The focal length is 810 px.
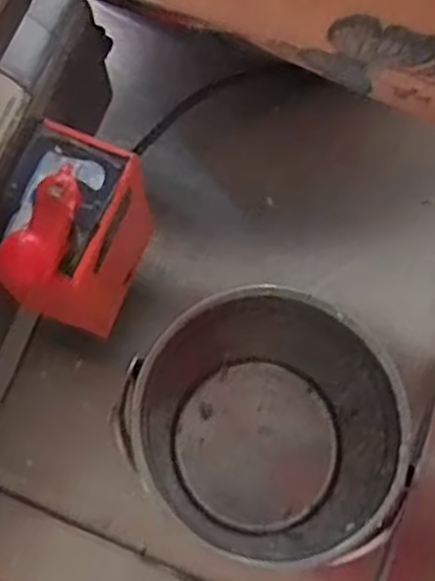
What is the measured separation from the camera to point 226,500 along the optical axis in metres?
0.528

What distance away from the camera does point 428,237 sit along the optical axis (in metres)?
0.577

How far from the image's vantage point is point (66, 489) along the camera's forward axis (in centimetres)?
53.7

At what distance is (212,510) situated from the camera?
52.5 centimetres

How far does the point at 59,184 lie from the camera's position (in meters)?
0.372

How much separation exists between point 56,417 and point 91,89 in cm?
22.0

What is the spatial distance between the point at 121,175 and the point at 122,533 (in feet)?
0.801

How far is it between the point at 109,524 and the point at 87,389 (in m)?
0.088

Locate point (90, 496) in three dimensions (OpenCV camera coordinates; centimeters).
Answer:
(-8.3, 13.2, 53.6)

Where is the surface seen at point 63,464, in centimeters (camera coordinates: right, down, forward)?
(-10.2, 11.3, 54.2)

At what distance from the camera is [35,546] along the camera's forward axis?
19.92 inches

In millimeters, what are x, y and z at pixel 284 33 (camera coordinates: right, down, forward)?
(24, -93, 285)

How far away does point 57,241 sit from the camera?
1.244 feet

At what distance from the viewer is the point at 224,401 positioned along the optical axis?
544 millimetres

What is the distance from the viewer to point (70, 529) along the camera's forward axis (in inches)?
20.19
